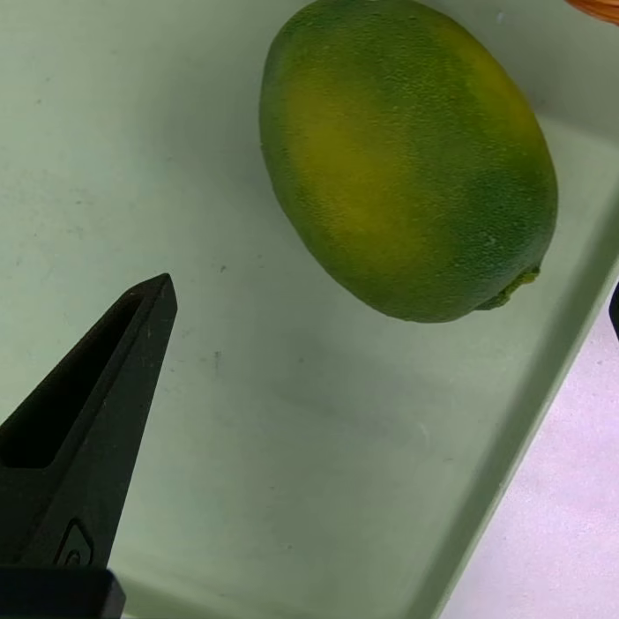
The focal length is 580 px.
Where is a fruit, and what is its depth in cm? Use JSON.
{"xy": [405, 151], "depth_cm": 12.0}
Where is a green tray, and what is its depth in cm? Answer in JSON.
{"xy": [17, 161], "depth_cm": 19.5}
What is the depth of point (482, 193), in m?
0.123
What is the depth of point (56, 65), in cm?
18.7
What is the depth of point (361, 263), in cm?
13.5
